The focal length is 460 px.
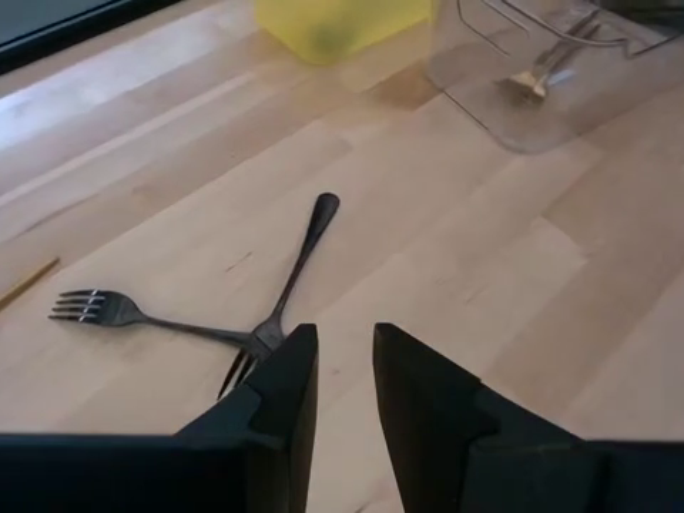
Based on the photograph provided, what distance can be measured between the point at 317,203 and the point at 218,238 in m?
0.079

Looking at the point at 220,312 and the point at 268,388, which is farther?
the point at 220,312

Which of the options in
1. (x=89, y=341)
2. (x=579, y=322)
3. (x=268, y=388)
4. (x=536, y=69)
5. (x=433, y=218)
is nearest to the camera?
(x=268, y=388)

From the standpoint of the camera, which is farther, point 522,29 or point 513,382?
point 522,29

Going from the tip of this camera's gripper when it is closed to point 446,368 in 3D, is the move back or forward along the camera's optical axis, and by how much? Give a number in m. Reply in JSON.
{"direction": "back", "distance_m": 0.028}

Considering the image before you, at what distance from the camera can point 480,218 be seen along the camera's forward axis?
1.167ft

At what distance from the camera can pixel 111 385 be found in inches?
10.43

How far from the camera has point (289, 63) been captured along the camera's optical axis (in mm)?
443

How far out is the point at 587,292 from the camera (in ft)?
1.074

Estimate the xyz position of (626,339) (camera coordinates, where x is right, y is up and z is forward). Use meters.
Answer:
(0.181, -0.054, 0.311)

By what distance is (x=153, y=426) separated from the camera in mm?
255

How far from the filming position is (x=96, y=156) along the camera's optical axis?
1.189 feet

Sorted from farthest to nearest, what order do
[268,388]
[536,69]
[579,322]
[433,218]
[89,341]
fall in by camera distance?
[536,69]
[433,218]
[579,322]
[89,341]
[268,388]

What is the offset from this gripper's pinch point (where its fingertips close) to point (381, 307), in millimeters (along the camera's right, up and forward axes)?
(25, -13, 199)

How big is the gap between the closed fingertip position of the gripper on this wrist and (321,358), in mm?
182

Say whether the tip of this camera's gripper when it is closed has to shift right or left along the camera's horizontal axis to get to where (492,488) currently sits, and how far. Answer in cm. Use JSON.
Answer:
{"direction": "right", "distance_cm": 1.7}

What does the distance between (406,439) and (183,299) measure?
247 millimetres

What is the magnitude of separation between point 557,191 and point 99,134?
1.242ft

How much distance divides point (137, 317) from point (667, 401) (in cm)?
32.7

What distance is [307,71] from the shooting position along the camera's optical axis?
438mm

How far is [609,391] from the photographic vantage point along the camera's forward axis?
291 mm

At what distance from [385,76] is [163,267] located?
10.82 inches

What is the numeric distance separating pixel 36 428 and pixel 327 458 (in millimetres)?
168

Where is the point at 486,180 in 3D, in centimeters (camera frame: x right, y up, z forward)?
(11.4, 6.0, 37.8)

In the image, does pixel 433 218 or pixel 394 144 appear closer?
pixel 433 218

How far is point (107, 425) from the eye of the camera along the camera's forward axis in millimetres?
253

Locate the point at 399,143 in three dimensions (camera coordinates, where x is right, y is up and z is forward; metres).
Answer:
(0.047, 0.095, 0.394)
